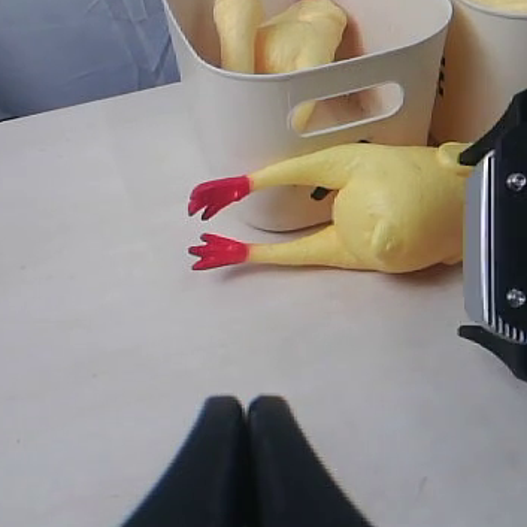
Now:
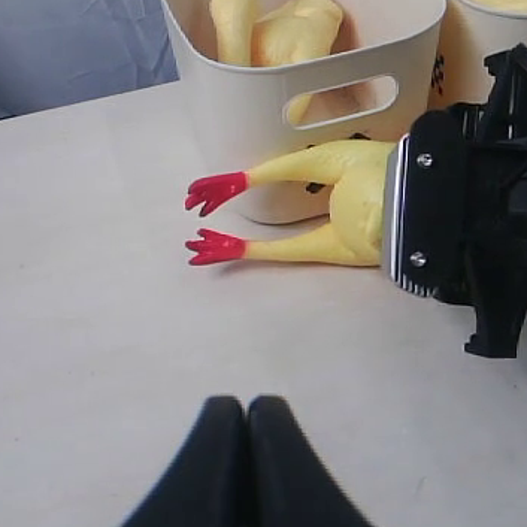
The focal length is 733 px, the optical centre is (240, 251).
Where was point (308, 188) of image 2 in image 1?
[313, 195]
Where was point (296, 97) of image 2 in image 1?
[300, 104]
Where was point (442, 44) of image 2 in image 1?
[447, 48]
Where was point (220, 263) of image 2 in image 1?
[222, 267]
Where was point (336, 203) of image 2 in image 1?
[340, 208]
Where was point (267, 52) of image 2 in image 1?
[271, 58]
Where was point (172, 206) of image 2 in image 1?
[173, 210]
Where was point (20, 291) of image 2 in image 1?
[24, 295]
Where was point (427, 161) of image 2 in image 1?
moved
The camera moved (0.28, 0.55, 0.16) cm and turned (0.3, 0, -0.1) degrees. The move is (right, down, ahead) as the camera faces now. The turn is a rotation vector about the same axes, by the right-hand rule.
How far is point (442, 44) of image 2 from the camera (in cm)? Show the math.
Match in image 1: (447, 48)
Lens distortion: small
Without the rotation = (447, 48) rotated by (-0.3, 0, 0.1) degrees = (447, 52)
Disparity in y = 52 − 44 = 8 px, too small to triangulate
Depth by eye ≈ 53.1 cm
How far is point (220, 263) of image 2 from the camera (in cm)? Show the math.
Match in image 1: (222, 267)
Lens distortion: small
Without the rotation = (222, 267) rotated by (-0.3, 0, 0.1) degrees = (222, 271)
Disparity in y = 271 − 263 = 8 px, too small to triangulate
Depth by eye ≈ 53.7 cm
